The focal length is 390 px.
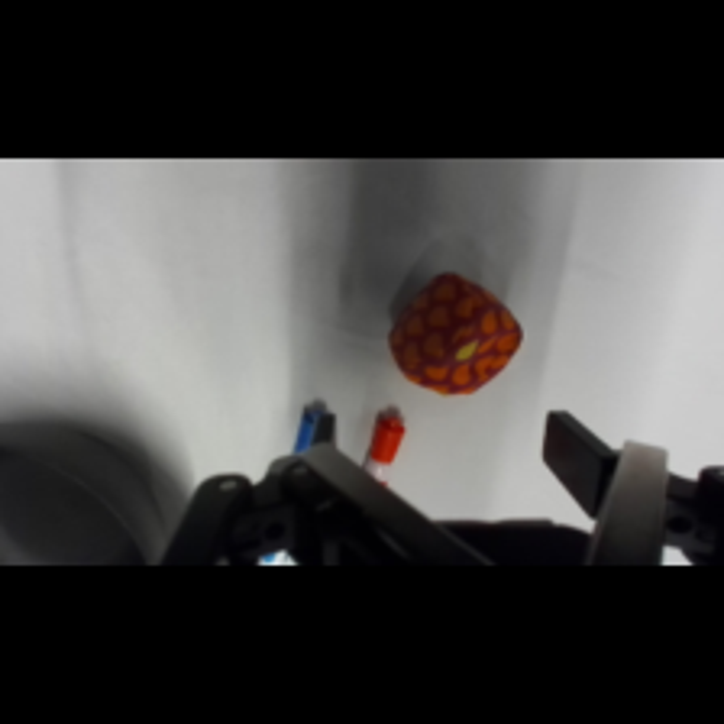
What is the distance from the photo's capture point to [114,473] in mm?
218

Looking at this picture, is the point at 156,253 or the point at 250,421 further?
the point at 250,421

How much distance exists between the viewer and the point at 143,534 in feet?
0.67

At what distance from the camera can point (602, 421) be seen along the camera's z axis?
0.26 meters

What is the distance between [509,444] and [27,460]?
12.22 inches

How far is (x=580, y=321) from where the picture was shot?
24.1cm

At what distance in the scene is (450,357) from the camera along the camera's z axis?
0.618ft

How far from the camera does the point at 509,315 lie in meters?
0.20

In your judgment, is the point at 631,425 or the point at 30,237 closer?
the point at 30,237

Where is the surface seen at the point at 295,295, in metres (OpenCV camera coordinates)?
(-0.040, -0.042, 0.230)

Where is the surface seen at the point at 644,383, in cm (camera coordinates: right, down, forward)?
(18.2, 1.0, 25.3)

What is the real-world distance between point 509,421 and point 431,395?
55 millimetres

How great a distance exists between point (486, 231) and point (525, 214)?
24mm

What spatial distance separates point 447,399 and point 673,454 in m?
0.16

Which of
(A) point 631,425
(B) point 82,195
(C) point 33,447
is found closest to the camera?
(C) point 33,447

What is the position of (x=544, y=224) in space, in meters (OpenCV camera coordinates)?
(0.104, -0.082, 0.225)

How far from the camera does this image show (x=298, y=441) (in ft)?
0.81

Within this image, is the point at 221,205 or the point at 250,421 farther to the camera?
the point at 250,421

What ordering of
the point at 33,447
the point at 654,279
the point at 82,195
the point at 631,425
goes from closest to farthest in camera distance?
the point at 33,447 → the point at 82,195 → the point at 654,279 → the point at 631,425

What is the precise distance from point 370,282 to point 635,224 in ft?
0.52

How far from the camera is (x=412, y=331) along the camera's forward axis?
0.20 m

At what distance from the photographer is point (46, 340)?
0.23 metres

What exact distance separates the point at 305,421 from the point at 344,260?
0.10 m
